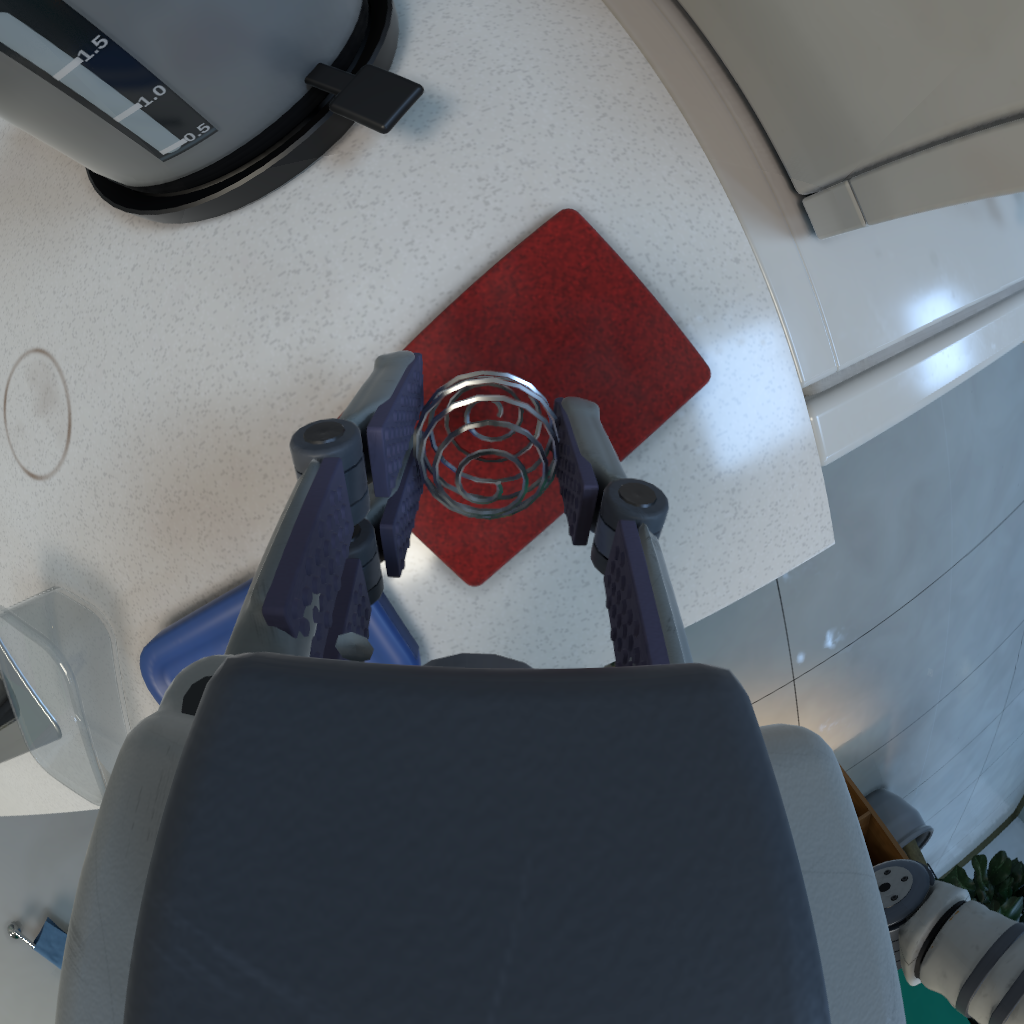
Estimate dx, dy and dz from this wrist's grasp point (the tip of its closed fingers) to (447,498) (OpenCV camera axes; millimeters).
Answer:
(-10, 14, -5)

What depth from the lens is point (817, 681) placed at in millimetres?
1418

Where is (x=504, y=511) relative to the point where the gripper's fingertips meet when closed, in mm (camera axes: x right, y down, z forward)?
(5, 17, -3)

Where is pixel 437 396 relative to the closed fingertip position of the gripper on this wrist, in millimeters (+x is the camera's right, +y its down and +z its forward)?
(-13, -14, -8)

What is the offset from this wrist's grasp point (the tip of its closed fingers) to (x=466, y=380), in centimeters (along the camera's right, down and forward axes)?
(-0.5, -1.7, -0.9)

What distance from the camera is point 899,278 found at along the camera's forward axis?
0.791 feet

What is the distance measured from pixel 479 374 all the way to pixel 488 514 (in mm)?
39

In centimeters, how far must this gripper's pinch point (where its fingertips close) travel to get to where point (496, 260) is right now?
10.5

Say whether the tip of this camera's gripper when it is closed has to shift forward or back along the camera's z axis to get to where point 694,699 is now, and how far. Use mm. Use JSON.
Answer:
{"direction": "back", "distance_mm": 109}

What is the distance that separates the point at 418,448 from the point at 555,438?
3.9cm

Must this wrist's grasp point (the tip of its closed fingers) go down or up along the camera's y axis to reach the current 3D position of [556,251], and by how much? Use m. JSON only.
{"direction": "up", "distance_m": 0.090}

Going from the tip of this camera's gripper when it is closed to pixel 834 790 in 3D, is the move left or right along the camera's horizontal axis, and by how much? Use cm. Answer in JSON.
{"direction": "right", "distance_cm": 4.0}

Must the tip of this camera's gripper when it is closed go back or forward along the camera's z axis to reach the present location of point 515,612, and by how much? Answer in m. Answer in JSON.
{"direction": "forward", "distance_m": 0.102}

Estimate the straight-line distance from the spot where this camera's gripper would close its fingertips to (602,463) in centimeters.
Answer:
3.6

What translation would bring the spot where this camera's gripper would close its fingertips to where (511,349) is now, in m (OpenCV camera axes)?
(0.007, -0.049, 0.056)

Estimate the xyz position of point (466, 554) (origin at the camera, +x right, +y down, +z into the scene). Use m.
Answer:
(-0.021, 0.019, 0.213)

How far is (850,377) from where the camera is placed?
0.915 feet

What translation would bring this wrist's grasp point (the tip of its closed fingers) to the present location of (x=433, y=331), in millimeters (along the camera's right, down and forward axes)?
(-25, -57, 52)

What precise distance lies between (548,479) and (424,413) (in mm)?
40

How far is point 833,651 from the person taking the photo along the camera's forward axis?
1381mm
